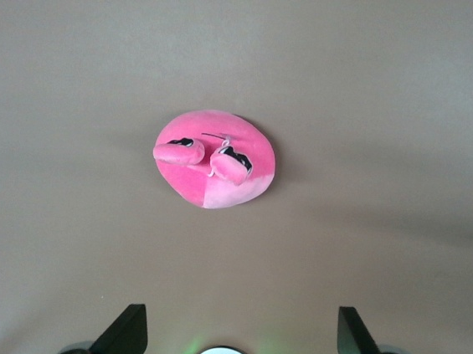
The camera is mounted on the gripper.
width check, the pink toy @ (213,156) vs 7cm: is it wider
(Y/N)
Y

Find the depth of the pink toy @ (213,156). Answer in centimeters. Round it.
about 39cm

